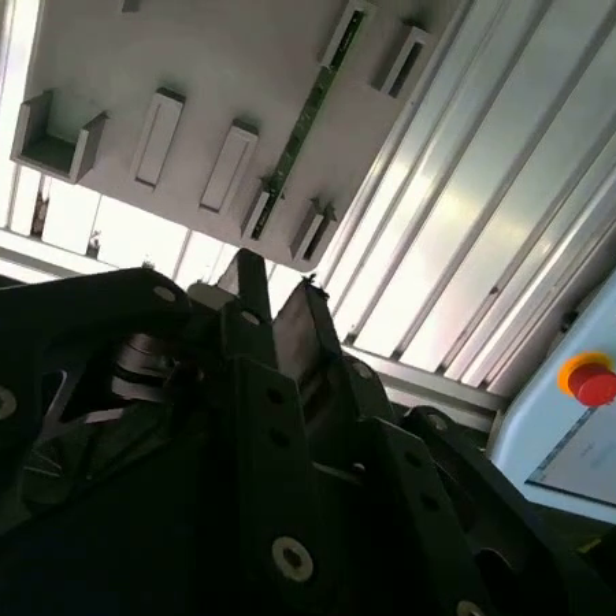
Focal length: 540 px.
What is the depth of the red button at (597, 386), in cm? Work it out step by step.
True size ≈ 3.1 cm
Endpoints: (578, 367), (611, 401)
Apparent size = √((611 - 578)² + (401 - 367)²) = 47 px
Distance from the camera = focal length × true size / apparent size = 540 × 3.1 / 47 = 35.6 cm
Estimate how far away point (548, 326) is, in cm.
40.0
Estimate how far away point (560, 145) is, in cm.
33.4
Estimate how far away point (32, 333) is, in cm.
8.4
